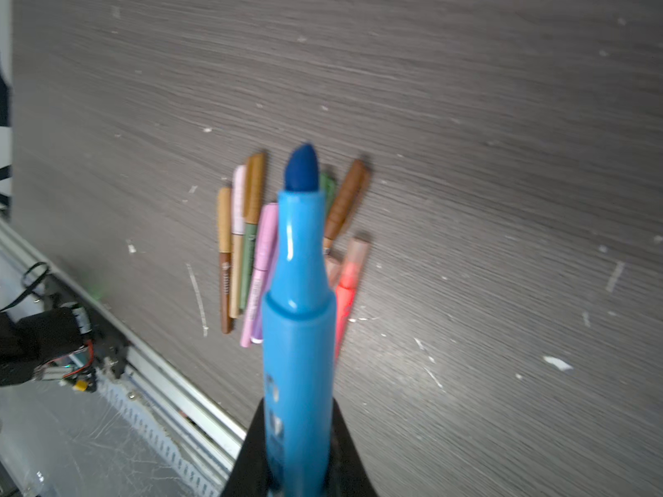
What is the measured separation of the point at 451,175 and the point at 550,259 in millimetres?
75

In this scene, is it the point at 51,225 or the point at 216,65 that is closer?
the point at 216,65

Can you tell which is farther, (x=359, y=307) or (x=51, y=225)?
(x=51, y=225)

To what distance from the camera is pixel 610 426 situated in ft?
0.603

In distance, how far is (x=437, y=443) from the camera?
22.2 centimetres

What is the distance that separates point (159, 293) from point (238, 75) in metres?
0.247

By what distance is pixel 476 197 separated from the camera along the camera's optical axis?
0.632 ft

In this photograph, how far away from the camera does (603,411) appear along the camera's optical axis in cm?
18.4

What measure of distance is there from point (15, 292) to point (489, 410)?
2.446 ft

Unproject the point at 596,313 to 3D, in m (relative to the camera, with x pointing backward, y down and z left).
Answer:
(-0.179, 0.035, -0.152)

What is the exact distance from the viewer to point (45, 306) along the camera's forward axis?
0.398 meters

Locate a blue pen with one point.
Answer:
(298, 301)

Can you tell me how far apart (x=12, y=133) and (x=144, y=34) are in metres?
0.370

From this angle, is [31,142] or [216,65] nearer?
[216,65]

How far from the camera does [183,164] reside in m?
0.281

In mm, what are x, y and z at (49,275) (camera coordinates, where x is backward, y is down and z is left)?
(-400, 41, 454)

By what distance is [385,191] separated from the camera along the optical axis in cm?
21.2

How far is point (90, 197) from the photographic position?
350 mm
